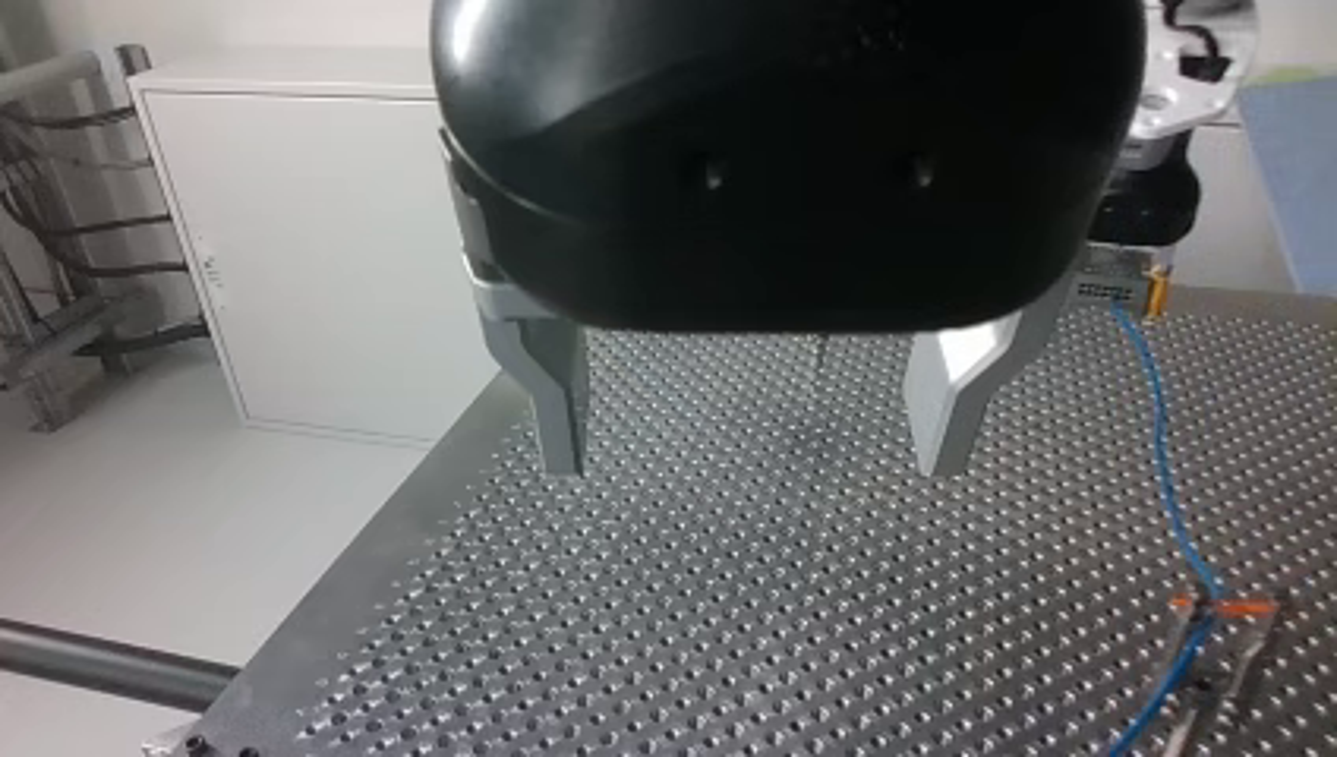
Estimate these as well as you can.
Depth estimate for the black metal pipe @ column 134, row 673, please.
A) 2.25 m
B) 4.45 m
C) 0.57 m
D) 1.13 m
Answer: C
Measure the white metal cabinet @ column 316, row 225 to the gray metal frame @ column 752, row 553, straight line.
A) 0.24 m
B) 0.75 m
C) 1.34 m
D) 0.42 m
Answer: C
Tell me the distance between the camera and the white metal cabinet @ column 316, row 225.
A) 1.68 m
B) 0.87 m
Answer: A
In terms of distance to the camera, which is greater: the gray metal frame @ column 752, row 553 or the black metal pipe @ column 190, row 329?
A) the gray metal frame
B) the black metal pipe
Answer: B
